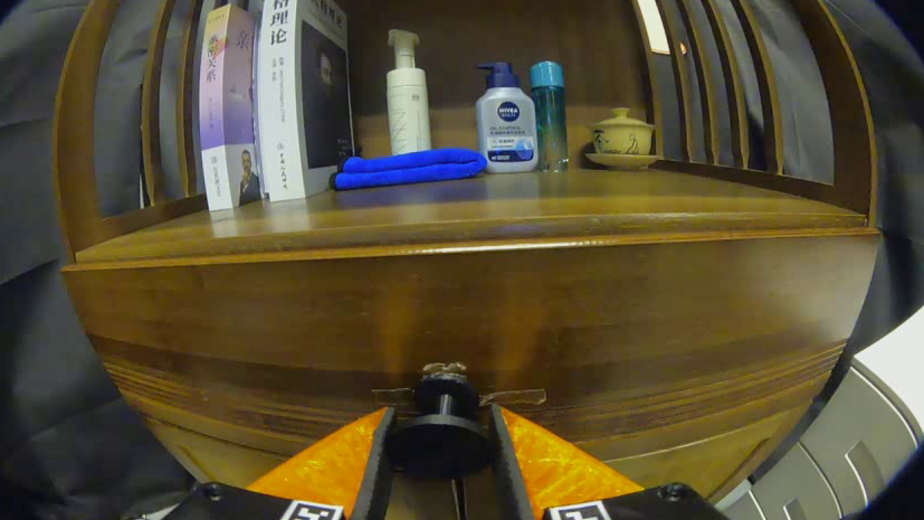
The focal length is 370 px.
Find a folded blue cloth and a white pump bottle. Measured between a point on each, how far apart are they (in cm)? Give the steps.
Folded blue cloth: pixel (409, 168), depth ≈ 31.0 cm
White pump bottle: pixel (408, 95), depth ≈ 33.5 cm
Offset in the image plane ≈ 10.2 cm
Depth offset = 33.5 − 31.0 = 2.5 cm
Distance = √(offset in the image plane² + depth offset²) = √(10.2² + 2.5²) = 10.5 cm
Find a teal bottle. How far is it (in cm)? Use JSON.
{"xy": [549, 112], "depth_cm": 34.7}
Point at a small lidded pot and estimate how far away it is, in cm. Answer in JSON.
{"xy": [621, 138], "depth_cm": 35.0}
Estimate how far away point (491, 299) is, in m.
0.130
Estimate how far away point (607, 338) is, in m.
0.134
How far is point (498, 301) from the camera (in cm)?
13.0
